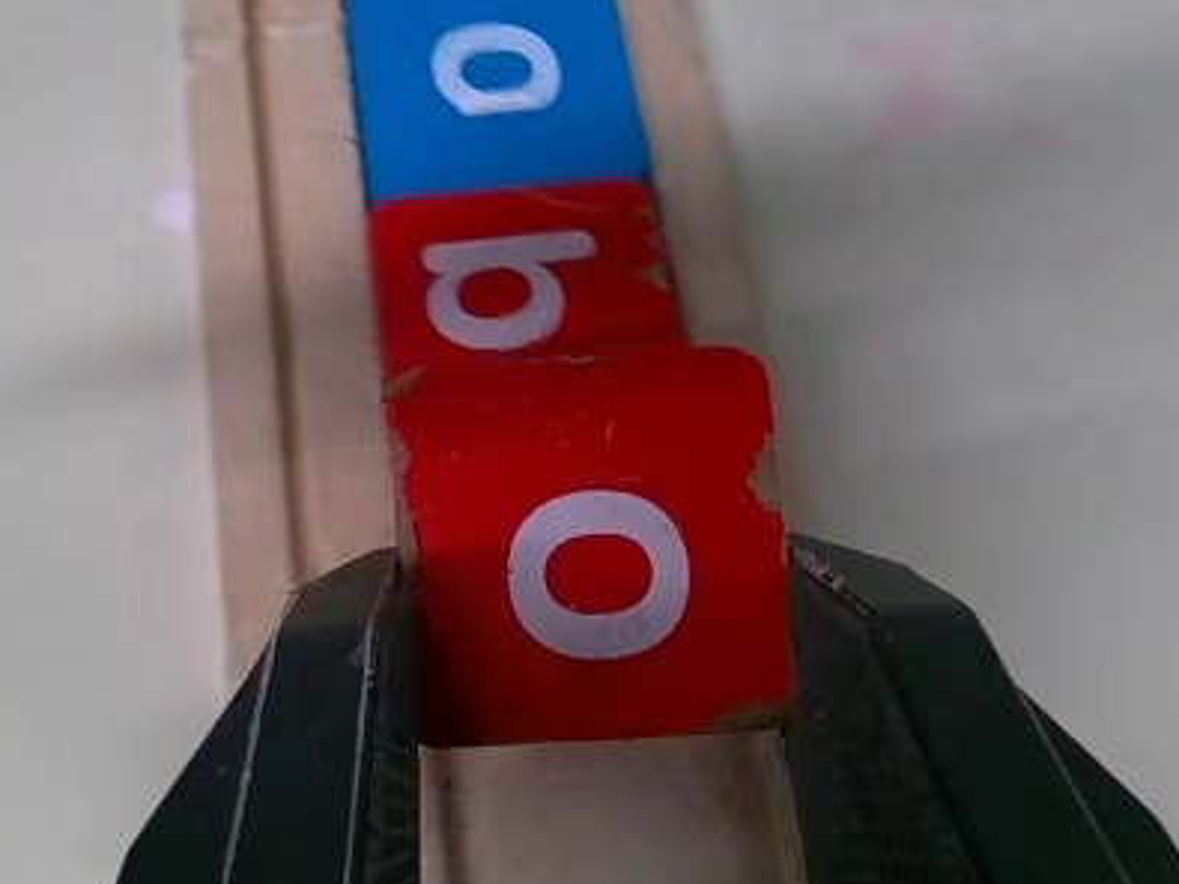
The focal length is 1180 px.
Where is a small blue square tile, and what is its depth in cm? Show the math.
Location: (488, 64)
Edges: (356, 85), (629, 60)
Span in the image = √((629 − 356)² + (85 − 60)²) = 274 px
Physical span ≈ 3.2 cm
Depth = focal length × physical span / span in the image = 1180 × 3.2 / 274 = 13.8 cm
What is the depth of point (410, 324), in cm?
12.5
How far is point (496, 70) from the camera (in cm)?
13.6
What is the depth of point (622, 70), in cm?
13.7
